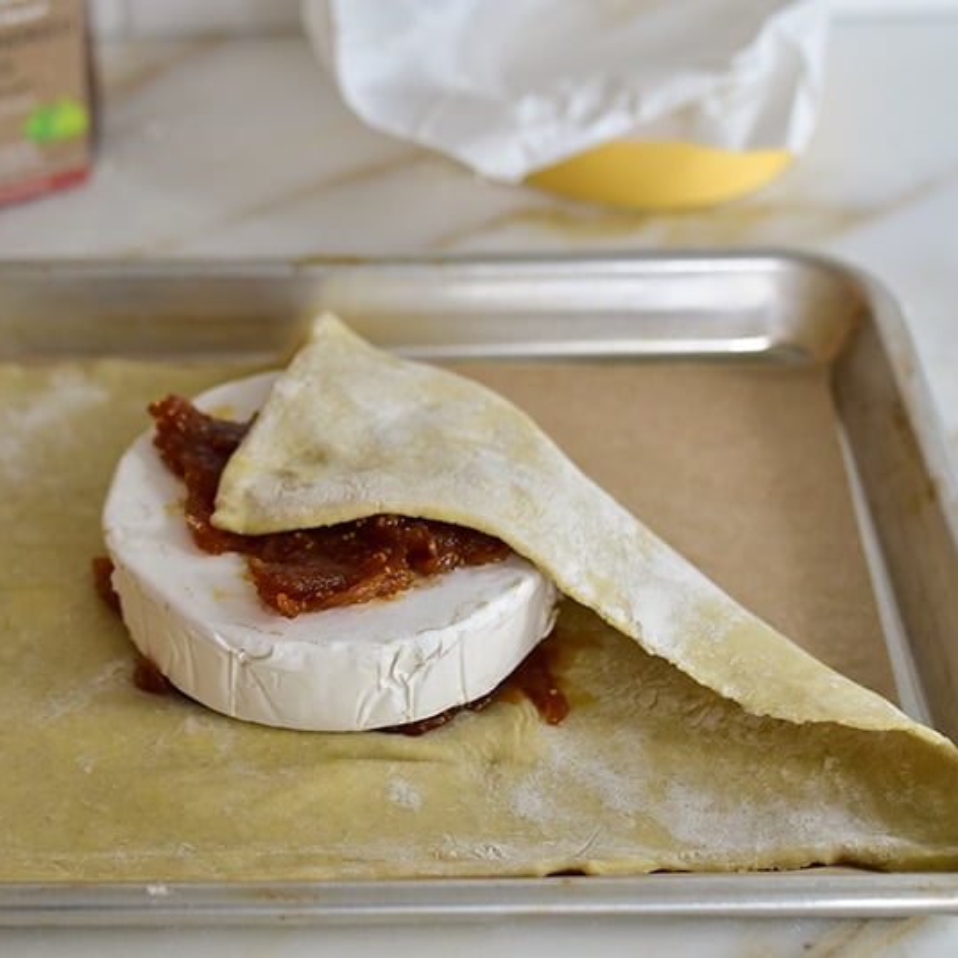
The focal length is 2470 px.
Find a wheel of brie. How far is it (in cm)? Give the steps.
Position in the image: (319, 645)
Edge pixels: (111, 555), (505, 674)
Size in the image = √((505 - 111)² + (674 - 555)²) = 412 px
Physical size ≈ 10.5 cm
Distance from the camera = focal length × physical size / size in the image = 2470 × 10.5 / 412 = 62.9 cm
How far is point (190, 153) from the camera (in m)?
0.876
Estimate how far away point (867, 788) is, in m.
0.617
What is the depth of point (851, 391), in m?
0.747
